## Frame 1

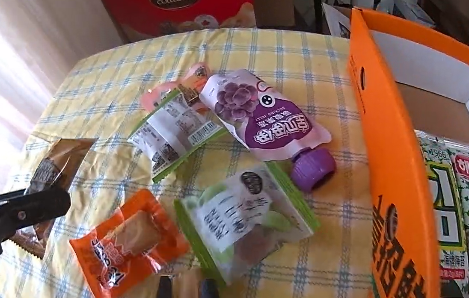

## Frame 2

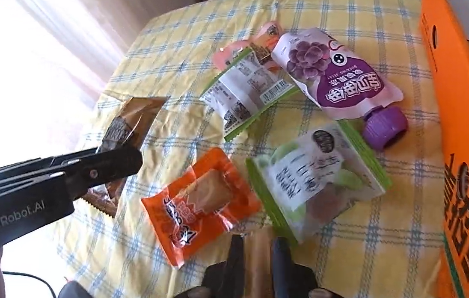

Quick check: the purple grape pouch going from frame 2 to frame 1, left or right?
Left

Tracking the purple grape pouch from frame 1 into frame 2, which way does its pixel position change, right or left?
Right

